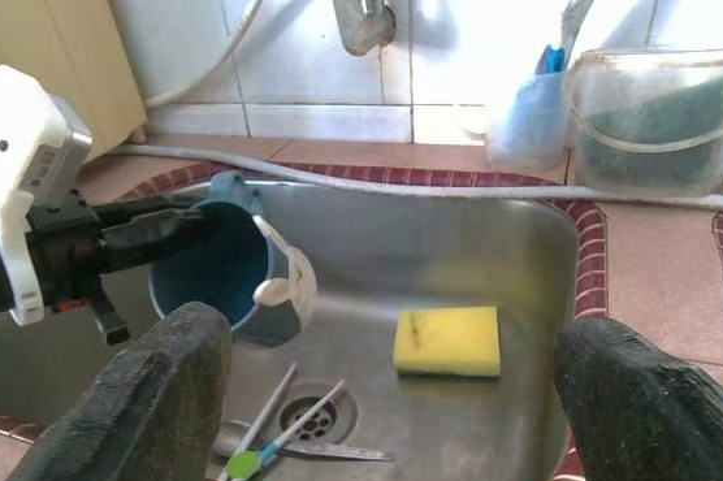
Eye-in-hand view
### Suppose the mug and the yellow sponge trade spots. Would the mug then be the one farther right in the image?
yes

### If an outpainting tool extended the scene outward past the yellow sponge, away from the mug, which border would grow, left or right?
right

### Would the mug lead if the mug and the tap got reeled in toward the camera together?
yes

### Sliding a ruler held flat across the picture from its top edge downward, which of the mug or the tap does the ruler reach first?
the tap

